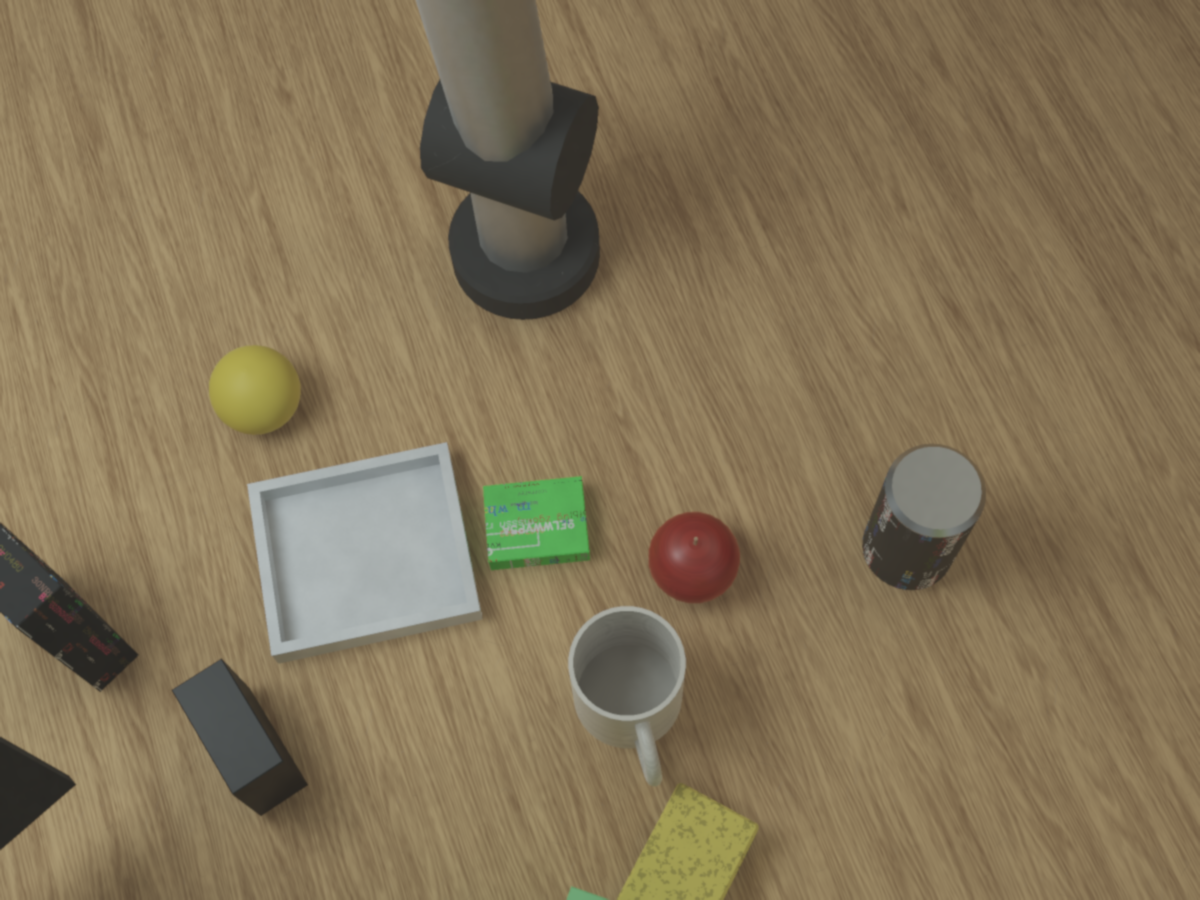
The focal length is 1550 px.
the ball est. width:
6 centimeters
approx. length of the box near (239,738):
11 centimeters
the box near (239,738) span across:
4 centimeters
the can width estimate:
6 centimeters
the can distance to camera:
101 centimeters
